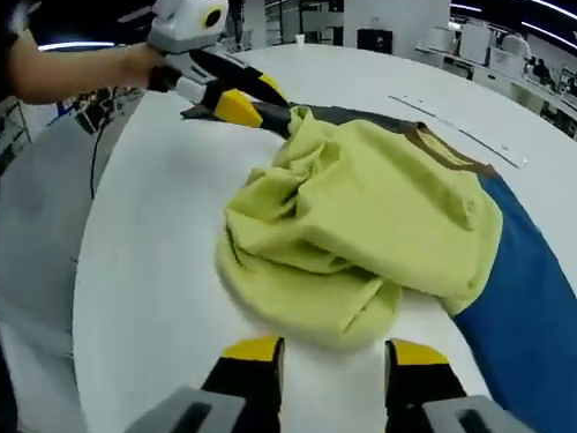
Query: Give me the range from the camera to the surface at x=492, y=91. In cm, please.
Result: The surface at x=492, y=91 has a depth from the camera of 55.9 cm.
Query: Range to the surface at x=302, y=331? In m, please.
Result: The range from the camera to the surface at x=302, y=331 is 0.128 m.
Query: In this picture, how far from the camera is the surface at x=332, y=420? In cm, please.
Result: The surface at x=332, y=420 has a depth from the camera of 9.2 cm.
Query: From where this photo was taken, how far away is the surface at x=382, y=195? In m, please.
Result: The depth of the surface at x=382, y=195 is 0.195 m.
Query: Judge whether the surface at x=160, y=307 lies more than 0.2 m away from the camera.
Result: no
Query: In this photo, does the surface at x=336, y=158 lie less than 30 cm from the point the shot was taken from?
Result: yes
